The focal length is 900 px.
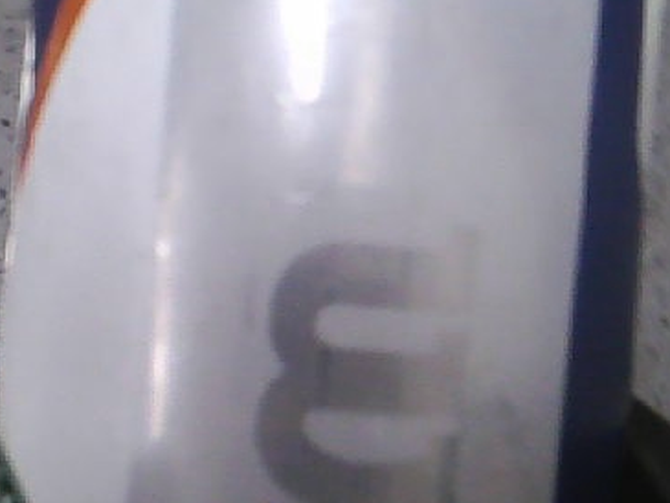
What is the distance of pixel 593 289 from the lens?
0.253ft

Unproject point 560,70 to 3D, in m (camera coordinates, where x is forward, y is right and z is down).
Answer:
(0.073, 0.018, -0.014)

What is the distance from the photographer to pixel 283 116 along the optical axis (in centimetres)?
6.8

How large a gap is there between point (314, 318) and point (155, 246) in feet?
0.044

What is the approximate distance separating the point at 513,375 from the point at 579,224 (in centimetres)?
1.3

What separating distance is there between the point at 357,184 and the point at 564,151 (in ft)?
0.057

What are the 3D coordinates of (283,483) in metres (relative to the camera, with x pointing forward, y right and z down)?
(0.070, -0.004, 0.018)

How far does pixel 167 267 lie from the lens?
0.228 feet

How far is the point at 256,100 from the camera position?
0.222 ft

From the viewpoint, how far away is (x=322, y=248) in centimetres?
6.9

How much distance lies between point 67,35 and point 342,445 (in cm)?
3.9

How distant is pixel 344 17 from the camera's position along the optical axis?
0.068 meters

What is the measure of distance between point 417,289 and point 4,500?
4.0 centimetres

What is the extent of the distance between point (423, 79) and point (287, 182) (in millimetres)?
13

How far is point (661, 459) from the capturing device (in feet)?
0.296

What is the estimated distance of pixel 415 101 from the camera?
0.070 meters

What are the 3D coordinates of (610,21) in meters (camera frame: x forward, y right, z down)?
(0.074, 0.022, -0.019)

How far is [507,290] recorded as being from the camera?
2.89 inches
